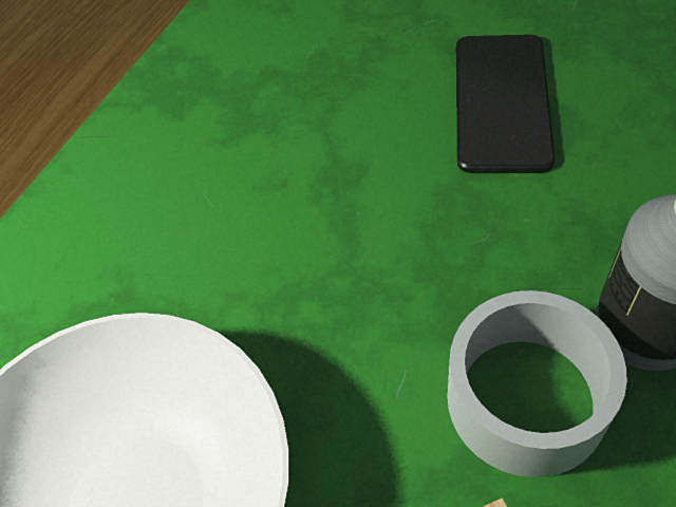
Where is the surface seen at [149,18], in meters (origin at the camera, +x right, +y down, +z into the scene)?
(-0.489, -0.610, 1.872)

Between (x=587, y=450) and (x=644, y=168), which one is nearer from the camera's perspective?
(x=587, y=450)

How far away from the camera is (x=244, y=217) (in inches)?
20.66

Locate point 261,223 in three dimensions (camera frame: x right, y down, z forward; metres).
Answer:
(-0.055, -0.022, 0.520)

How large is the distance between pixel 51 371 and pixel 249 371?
12.5 cm

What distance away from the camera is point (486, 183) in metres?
0.520

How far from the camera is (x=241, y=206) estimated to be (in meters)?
0.531

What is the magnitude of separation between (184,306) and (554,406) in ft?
0.804

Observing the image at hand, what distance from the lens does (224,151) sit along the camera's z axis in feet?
1.848

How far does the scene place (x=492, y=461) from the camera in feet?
1.313

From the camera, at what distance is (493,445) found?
0.381m

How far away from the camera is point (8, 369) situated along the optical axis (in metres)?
0.412

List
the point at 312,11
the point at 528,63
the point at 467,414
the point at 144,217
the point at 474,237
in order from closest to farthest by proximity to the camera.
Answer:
the point at 467,414 < the point at 474,237 < the point at 144,217 < the point at 528,63 < the point at 312,11

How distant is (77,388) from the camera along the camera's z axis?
0.436 meters

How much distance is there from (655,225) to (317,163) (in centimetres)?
26.0

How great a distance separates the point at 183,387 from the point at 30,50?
5.532 feet

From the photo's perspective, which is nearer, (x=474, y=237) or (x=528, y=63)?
(x=474, y=237)

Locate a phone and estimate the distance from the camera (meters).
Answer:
(503, 106), 0.549 meters
